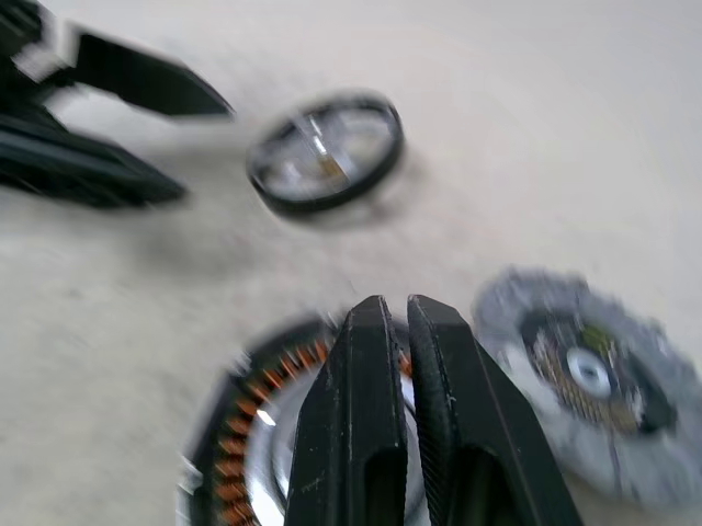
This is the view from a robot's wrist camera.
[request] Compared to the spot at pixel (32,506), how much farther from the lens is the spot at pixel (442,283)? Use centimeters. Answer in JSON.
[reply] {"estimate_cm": 5.0}
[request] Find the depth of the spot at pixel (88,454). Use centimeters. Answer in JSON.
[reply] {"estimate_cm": 13.3}
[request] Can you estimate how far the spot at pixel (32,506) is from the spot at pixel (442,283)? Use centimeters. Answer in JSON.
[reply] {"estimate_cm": 15.2}
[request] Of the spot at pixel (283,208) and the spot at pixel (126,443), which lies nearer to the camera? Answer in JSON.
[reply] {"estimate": "spot at pixel (126,443)"}
